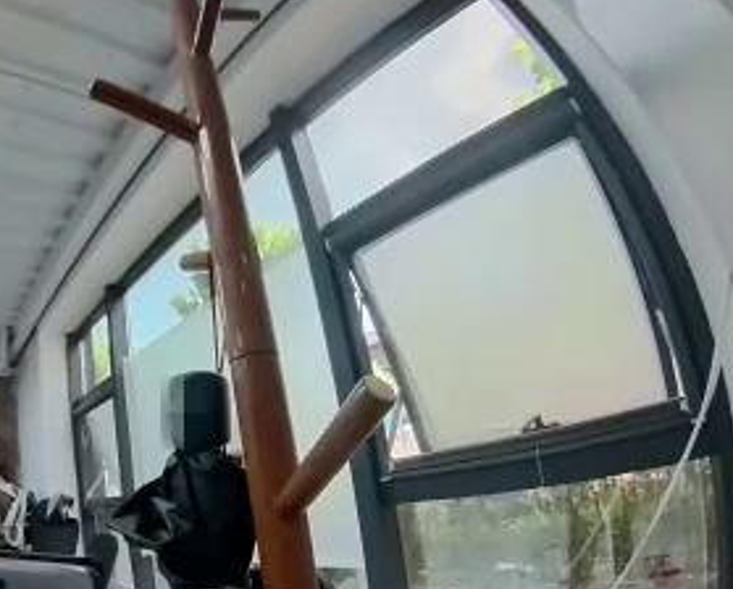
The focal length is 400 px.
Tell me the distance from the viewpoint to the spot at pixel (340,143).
159 centimeters.
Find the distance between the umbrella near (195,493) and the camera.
20 centimeters.
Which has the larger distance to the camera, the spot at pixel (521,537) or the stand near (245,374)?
The spot at pixel (521,537).
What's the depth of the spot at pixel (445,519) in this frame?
107 centimeters.
